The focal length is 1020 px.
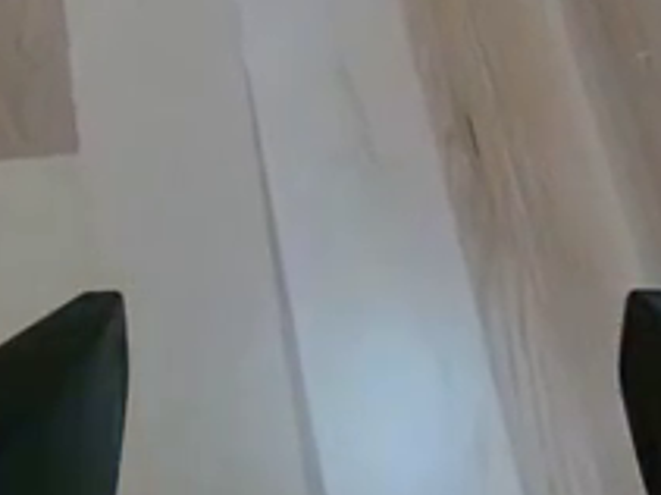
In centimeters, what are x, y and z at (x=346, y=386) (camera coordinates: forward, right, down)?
(23.2, 0.3, 3.1)

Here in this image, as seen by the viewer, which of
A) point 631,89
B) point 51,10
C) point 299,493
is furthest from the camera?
point 631,89

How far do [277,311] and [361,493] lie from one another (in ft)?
0.143

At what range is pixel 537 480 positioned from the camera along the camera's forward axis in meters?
0.233

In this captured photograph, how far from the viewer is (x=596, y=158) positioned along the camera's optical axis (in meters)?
0.262

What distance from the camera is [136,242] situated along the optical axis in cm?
23.3

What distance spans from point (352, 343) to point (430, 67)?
0.076m

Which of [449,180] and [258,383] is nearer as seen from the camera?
[258,383]

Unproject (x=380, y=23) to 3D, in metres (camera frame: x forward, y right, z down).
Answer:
(0.263, 0.013, -0.059)

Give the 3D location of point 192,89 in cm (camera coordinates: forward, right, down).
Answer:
(24.8, -3.4, -3.9)

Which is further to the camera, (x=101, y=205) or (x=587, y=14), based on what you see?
(x=587, y=14)

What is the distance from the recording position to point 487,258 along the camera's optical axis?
0.248 m

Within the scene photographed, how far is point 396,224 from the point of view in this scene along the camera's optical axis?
0.247m

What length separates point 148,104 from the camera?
0.245 metres

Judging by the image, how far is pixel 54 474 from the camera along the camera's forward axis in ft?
0.268

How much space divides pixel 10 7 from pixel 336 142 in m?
0.088

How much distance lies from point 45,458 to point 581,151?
206 millimetres

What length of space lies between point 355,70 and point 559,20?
6.0 cm

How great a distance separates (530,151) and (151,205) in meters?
0.096

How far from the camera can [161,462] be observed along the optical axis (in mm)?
219

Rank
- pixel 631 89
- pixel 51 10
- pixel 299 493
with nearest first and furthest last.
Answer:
pixel 299 493 < pixel 51 10 < pixel 631 89

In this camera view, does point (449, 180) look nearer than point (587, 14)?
Yes

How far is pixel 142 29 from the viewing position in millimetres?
251
